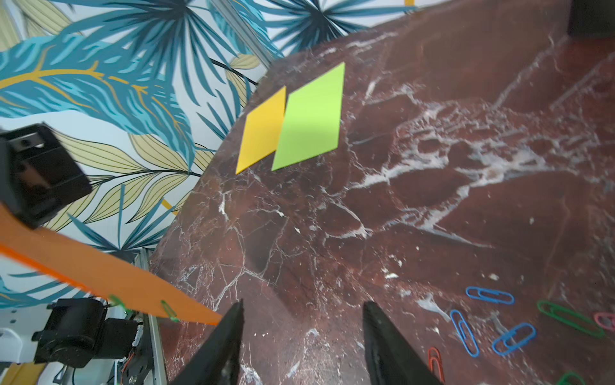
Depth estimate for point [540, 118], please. 7.8 in
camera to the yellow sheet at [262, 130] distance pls 21.3 in
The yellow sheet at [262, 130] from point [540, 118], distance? 18.6 in
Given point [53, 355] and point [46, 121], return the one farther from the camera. point [46, 121]
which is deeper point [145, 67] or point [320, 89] point [145, 67]
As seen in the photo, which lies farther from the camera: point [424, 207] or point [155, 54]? point [155, 54]
